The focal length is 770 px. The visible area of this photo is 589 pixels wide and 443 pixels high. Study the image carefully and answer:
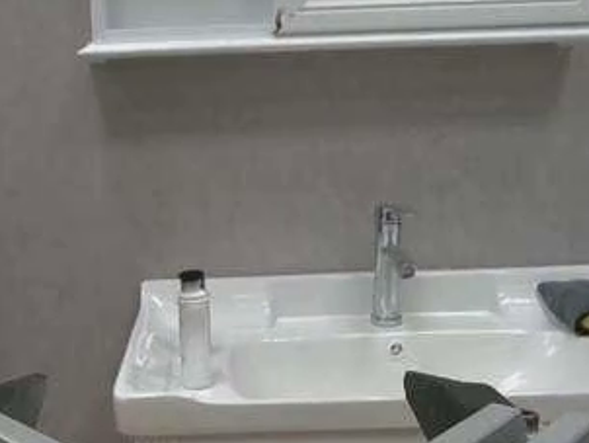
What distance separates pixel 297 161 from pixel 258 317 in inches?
10.42

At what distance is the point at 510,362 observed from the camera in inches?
48.08

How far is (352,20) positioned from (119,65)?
0.377 metres

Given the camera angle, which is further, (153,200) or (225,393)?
(153,200)

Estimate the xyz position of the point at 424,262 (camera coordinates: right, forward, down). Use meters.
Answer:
(0.213, 1.334, 0.069)

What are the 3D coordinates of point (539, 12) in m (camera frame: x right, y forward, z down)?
(0.357, 1.185, -0.310)

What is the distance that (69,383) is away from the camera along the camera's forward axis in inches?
50.68

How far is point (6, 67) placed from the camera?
119.9 cm

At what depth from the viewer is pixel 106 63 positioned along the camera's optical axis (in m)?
1.209

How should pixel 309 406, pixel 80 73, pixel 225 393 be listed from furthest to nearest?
pixel 80 73 > pixel 225 393 > pixel 309 406

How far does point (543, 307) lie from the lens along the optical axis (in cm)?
129.8

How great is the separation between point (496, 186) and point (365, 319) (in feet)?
1.029

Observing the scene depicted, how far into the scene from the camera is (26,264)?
1.249 metres

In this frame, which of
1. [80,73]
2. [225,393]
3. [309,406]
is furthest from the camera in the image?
[80,73]

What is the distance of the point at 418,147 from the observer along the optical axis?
1.304 m

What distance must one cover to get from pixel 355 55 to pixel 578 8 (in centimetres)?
33.0

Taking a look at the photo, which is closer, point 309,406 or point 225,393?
point 309,406

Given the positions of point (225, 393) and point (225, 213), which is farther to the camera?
point (225, 213)

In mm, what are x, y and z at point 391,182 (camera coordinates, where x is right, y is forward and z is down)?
(156, 1306, -65)

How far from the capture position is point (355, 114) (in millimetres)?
1282

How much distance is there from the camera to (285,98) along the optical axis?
4.145ft

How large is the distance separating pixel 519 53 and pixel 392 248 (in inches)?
15.41

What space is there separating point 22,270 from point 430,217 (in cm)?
69.2
